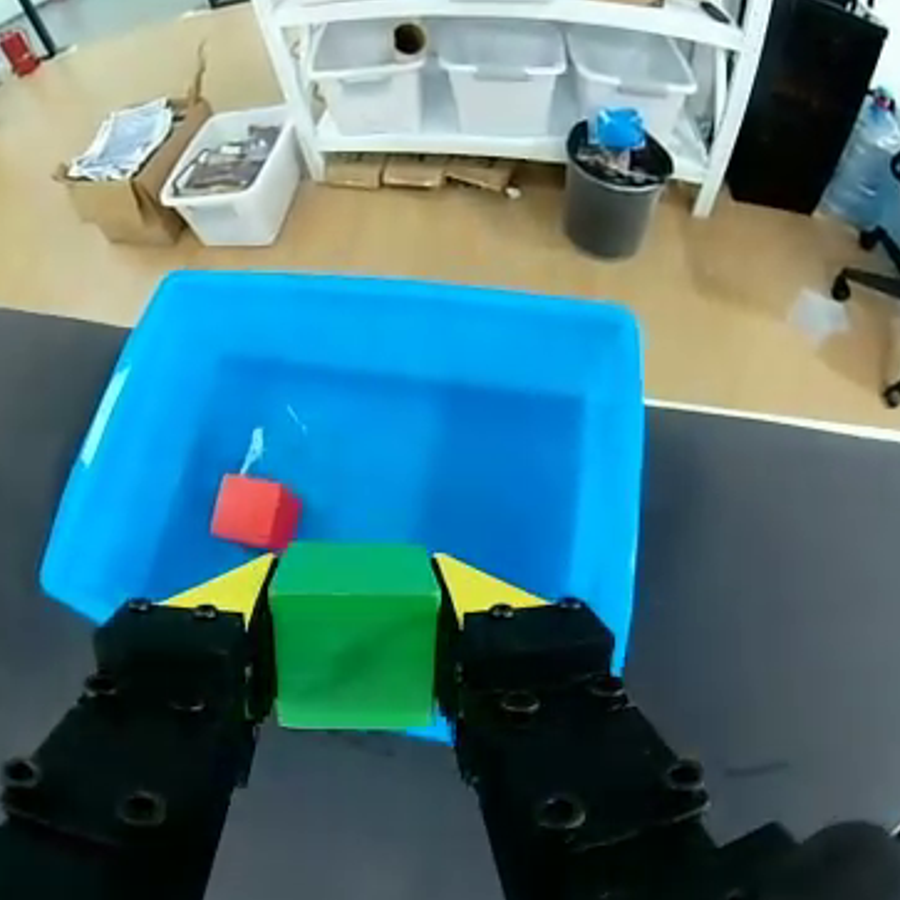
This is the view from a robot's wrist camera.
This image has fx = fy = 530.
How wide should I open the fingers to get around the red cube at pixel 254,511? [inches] 1.5 in
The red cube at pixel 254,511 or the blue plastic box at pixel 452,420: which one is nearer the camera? The red cube
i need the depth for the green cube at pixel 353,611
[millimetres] 92 mm
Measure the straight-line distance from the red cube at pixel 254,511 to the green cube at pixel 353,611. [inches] 5.4 in
